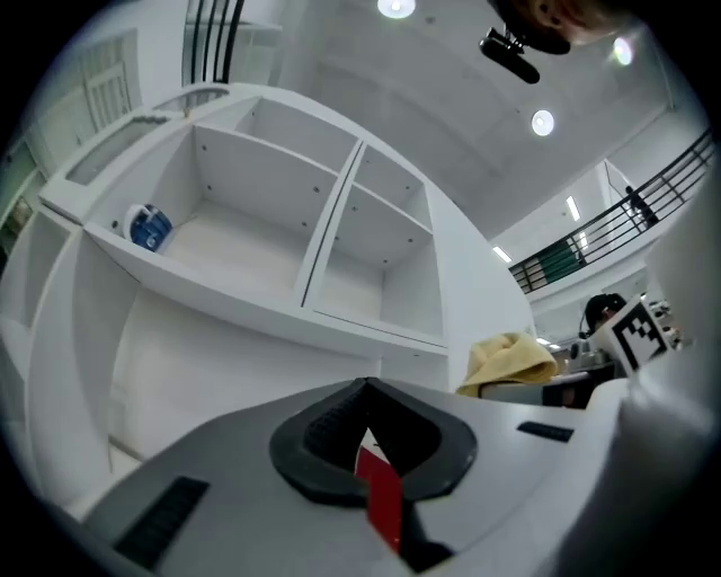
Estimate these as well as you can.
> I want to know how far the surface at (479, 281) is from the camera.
Roughly 100.6 cm.
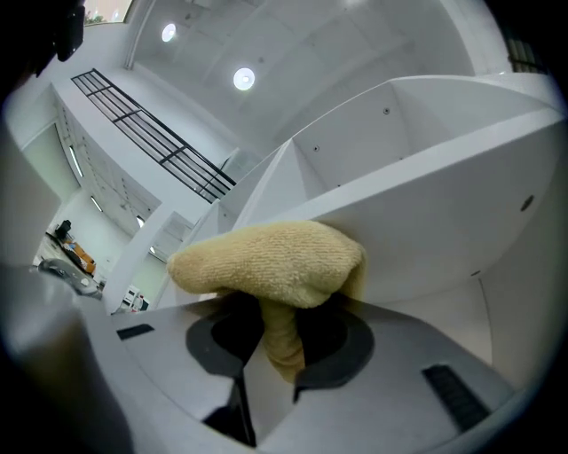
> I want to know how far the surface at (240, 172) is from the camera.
Roughly 324.9 cm.
